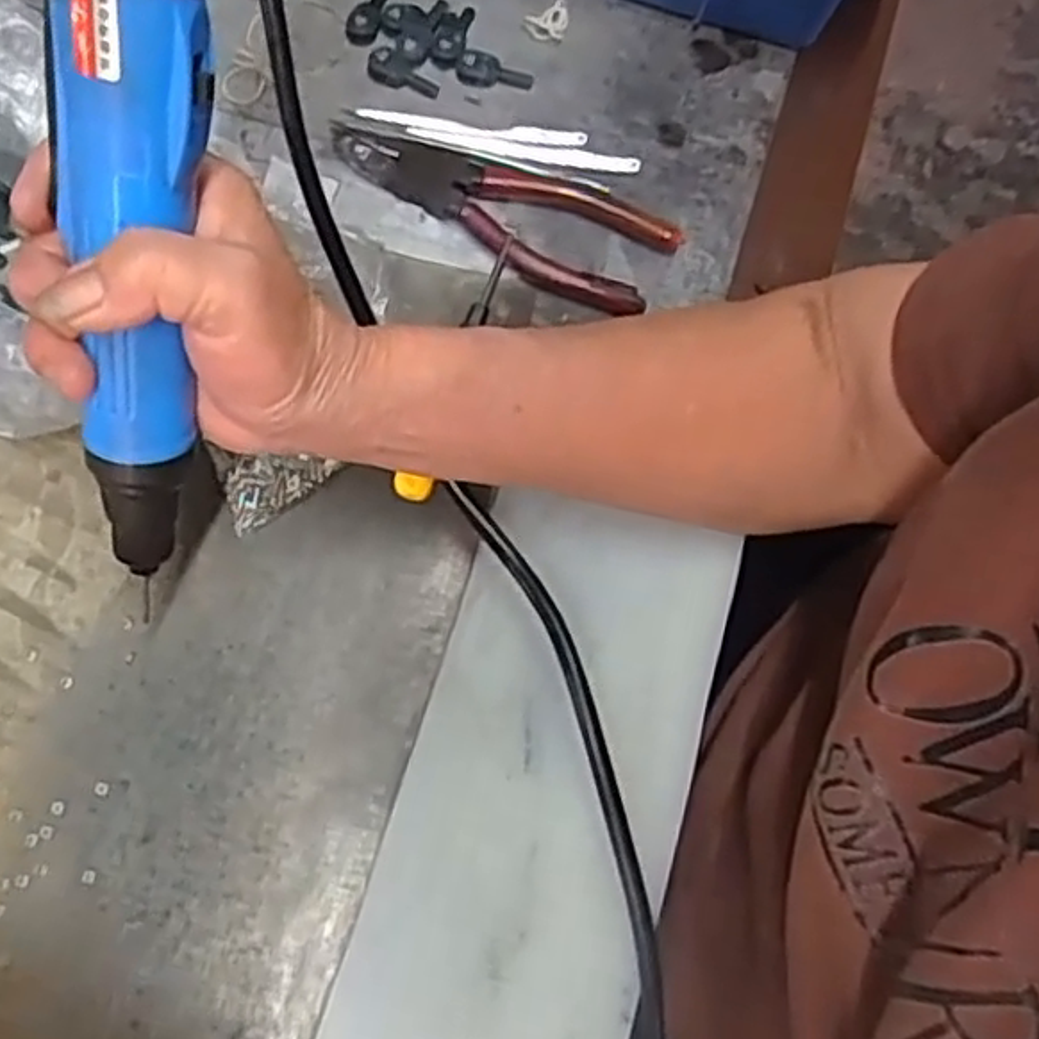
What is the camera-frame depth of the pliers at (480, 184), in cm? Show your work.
Edge pixels: (331, 124), (673, 251)
Physical size parallel to the image plane ≈ 15.7 cm
Apparent size = √((673 - 331)² + (251 - 124)²) = 365 px
Focal length ≈ 1040 px
Depth = focal length × physical size / apparent size = 1040 × 15.7 / 365 = 44.7 cm
